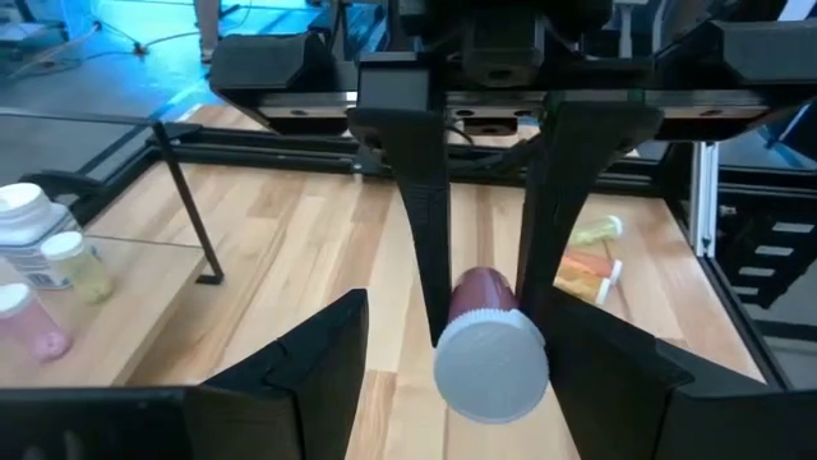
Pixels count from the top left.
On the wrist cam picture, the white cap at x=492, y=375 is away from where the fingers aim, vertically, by 0.7 centimetres down.
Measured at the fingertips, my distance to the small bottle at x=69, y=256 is 34.4 centimetres.
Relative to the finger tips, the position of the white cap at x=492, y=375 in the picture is lower.
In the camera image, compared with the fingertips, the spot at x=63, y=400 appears lower.
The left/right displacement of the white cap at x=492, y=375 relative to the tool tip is 0.8 centimetres to the right.
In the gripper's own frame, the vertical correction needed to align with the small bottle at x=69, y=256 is 6.9 centimetres down.
